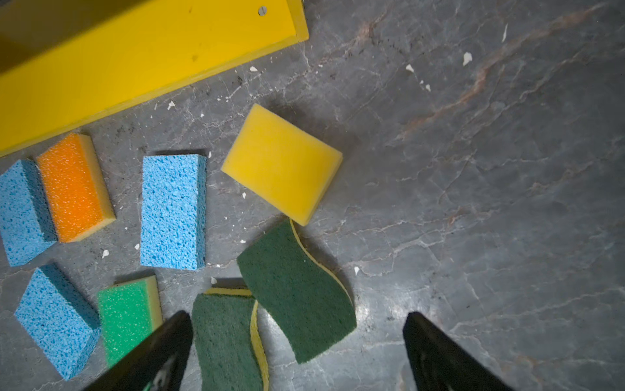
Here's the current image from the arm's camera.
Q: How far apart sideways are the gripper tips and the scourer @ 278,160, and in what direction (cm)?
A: left by 1.6 centimetres
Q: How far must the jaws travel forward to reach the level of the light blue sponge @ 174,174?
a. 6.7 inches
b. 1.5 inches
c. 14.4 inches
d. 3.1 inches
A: a
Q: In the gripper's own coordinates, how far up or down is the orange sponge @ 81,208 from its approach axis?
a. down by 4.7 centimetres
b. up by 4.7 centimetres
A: a
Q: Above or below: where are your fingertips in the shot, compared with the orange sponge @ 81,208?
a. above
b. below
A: b
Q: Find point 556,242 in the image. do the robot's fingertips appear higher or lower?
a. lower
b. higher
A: a
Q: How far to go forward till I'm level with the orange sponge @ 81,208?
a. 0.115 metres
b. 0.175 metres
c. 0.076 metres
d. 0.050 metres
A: b
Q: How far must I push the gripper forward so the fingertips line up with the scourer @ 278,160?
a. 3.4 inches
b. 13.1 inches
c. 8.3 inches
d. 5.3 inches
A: d
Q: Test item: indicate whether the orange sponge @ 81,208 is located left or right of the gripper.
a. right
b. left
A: b
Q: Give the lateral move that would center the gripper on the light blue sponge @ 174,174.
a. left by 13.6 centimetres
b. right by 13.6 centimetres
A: a
